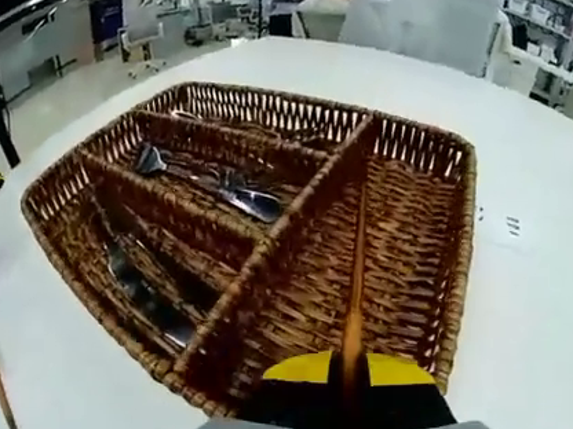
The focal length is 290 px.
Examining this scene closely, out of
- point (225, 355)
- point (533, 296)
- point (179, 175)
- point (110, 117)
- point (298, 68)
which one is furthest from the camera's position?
point (298, 68)

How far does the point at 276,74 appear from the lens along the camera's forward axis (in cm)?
48.7

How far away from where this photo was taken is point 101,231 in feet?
0.706

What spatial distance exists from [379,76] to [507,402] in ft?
1.764

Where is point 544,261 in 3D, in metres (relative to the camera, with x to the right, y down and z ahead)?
(0.215, 0.040, 0.171)

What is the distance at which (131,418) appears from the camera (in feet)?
0.402

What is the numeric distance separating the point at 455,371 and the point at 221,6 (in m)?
5.261

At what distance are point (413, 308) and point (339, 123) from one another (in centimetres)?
18.1

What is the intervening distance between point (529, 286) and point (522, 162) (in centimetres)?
20.9

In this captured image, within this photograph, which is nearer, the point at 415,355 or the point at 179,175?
the point at 415,355

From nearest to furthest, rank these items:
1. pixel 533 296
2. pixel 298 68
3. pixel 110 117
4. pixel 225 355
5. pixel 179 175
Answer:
pixel 225 355 < pixel 533 296 < pixel 179 175 < pixel 110 117 < pixel 298 68

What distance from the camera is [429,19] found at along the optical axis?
61.8cm

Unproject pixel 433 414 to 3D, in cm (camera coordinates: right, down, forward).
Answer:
(3.8, 5.7, 6.0)

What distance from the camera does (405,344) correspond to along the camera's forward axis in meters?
0.138

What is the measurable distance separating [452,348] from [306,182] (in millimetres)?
157

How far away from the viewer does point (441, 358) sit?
9.1 cm

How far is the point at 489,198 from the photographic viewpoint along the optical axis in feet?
0.757

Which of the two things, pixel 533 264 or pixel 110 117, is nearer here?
pixel 533 264

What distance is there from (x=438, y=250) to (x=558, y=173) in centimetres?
28.4

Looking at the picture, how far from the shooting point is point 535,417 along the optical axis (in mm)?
94

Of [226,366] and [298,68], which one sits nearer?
[226,366]

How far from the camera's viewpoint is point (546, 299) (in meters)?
0.148

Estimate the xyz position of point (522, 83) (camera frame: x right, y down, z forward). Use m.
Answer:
(1.831, -1.114, 1.583)
